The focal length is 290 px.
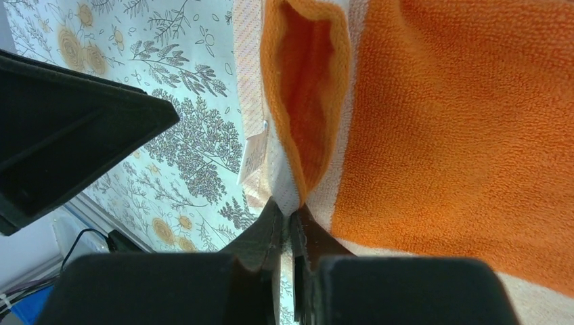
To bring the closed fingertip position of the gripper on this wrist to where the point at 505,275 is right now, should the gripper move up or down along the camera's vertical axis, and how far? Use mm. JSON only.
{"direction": "down", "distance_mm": 39}

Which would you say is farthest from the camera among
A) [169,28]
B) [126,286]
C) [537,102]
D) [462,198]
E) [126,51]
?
[126,51]

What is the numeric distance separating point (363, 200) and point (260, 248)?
0.332 feet

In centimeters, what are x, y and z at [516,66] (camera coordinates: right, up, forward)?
(9.1, 4.0, 11.7)

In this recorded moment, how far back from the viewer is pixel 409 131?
143 millimetres

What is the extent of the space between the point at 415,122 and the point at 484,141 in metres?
0.031

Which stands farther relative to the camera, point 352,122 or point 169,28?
point 169,28

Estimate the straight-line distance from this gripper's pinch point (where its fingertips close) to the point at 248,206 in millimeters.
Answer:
119

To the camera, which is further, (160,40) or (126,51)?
(126,51)

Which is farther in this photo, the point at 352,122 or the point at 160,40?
the point at 160,40

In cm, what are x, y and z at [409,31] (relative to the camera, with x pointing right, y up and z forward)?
(5.2, 5.9, 12.7)

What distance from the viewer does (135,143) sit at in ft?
0.476

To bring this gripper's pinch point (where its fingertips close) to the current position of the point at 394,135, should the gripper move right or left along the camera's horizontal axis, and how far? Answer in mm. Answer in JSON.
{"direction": "right", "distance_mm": 53}

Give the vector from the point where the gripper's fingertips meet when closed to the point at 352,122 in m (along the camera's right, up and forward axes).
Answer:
(0.034, 0.040, 0.003)

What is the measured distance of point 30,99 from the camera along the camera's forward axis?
0.115m

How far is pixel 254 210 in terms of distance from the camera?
0.849 feet

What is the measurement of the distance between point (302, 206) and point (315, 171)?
30mm

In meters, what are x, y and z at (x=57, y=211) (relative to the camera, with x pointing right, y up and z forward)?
(-0.414, -0.081, 0.518)

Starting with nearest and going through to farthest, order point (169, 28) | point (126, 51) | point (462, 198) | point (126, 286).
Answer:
1. point (126, 286)
2. point (462, 198)
3. point (169, 28)
4. point (126, 51)

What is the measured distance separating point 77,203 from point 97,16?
0.331 metres

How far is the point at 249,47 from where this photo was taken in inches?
7.27

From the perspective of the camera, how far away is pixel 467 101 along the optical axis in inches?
5.08

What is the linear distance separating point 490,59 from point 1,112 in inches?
7.61

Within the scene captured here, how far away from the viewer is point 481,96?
0.414 ft

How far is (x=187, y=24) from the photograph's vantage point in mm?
213

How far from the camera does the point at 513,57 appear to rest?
0.381 ft

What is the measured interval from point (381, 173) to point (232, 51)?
13.1cm
